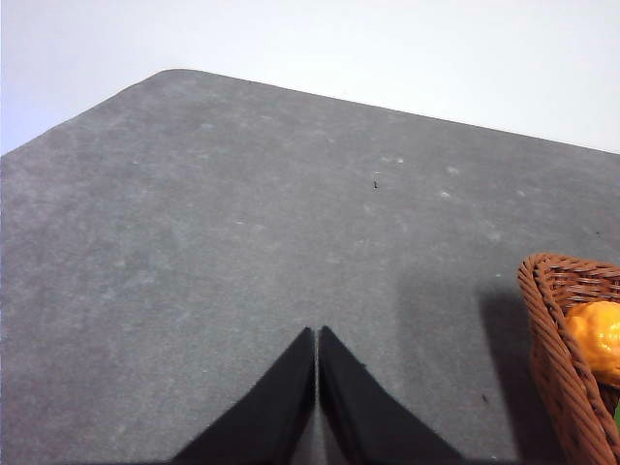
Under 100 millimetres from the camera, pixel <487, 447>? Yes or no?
no

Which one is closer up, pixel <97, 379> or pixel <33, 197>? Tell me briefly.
Should be pixel <97, 379>.

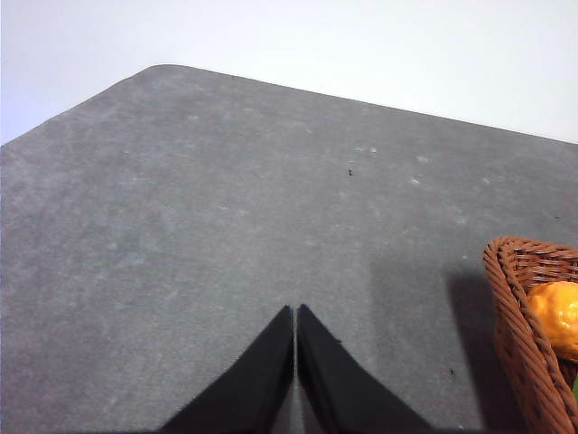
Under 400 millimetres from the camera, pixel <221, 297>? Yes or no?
yes

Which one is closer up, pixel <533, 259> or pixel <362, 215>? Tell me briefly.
Should be pixel <533, 259>.

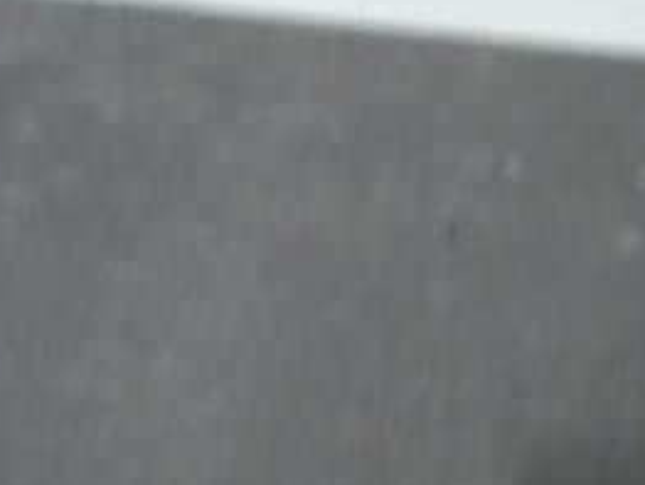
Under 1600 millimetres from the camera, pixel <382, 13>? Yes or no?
yes

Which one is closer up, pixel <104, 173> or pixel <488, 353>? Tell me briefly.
Should be pixel <488, 353>.

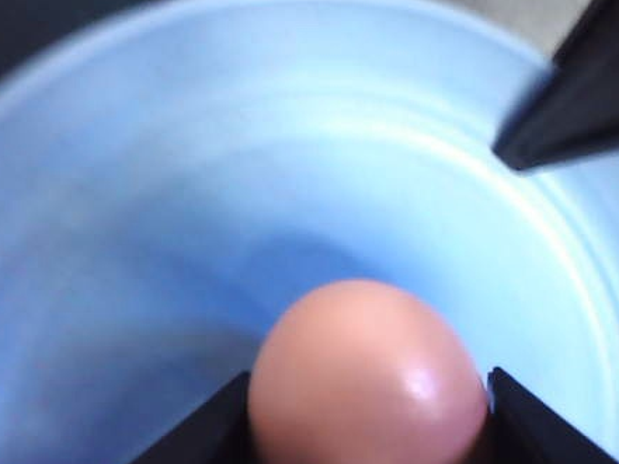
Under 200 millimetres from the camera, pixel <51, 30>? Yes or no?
no

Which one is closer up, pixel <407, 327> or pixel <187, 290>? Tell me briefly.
Should be pixel <407, 327>.

